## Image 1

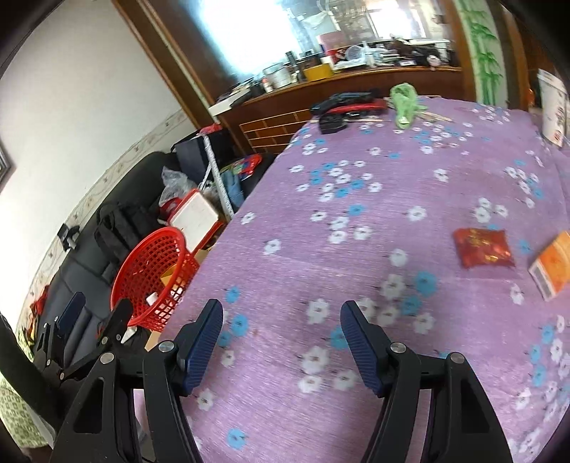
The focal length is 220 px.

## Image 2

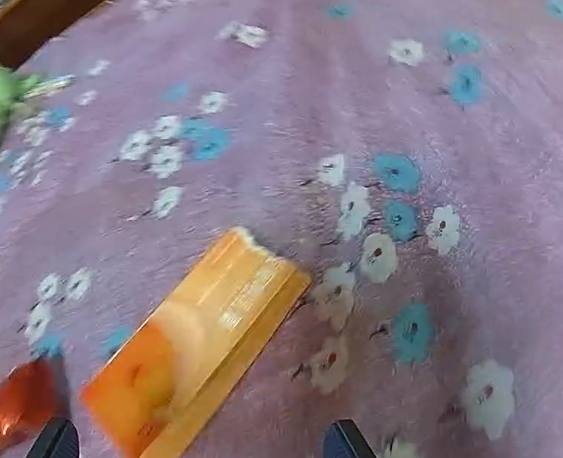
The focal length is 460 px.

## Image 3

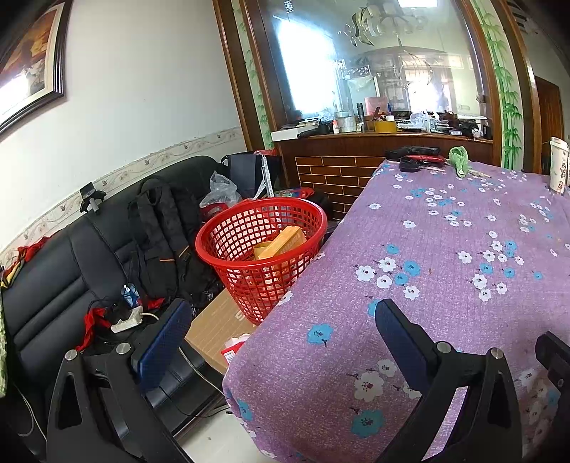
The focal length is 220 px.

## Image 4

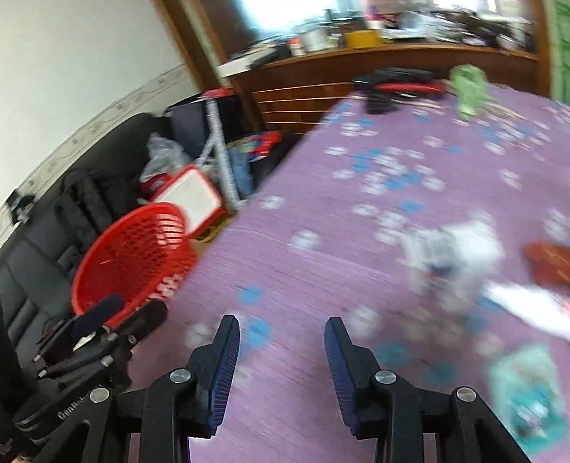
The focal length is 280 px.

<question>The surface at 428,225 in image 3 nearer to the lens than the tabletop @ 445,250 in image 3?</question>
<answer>no</answer>
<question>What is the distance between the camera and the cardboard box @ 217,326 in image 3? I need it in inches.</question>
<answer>15.5 inches or so.</answer>
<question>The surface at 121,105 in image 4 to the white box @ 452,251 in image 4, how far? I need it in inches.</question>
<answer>Approximately 61.4 inches.</answer>
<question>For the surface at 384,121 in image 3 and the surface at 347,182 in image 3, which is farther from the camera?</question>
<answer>I think the surface at 347,182 in image 3.</answer>
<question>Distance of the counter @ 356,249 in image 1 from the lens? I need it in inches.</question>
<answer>Approximately 9.2 inches.</answer>
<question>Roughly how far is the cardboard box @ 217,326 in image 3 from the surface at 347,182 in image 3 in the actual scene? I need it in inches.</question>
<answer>Roughly 37.0 inches in a straight line.</answer>
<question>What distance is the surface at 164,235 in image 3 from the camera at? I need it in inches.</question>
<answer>The camera is 29.9 inches from the surface at 164,235 in image 3.</answer>
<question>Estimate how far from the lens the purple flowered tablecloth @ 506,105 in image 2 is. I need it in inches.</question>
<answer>The purple flowered tablecloth @ 506,105 in image 2 sits about 8.1 inches away.</answer>
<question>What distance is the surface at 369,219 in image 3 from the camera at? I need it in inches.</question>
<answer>Close to 13.7 inches.</answer>
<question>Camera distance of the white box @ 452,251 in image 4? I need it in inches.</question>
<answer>Its depth is about 7.1 inches.</answer>
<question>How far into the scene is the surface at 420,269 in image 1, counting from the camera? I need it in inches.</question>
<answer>7.3 inches from the camera.</answer>
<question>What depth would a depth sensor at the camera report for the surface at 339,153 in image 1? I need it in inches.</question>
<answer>The surface at 339,153 in image 1 sits about 14.8 inches away.</answer>
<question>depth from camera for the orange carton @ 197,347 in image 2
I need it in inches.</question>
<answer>The camera is 6.7 inches from the orange carton @ 197,347 in image 2.</answer>
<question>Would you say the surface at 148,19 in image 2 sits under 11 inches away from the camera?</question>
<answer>no</answer>
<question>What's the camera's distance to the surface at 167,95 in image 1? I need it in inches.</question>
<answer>It's roughly 45.9 inches from the lens.</answer>
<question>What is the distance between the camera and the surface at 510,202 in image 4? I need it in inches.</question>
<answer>It's 8.9 inches away.</answer>
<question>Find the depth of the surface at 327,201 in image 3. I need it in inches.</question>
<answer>Maybe 45.6 inches.</answer>
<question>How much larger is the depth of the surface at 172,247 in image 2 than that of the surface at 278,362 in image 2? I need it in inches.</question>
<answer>It's 2.4 inches farther away.</answer>
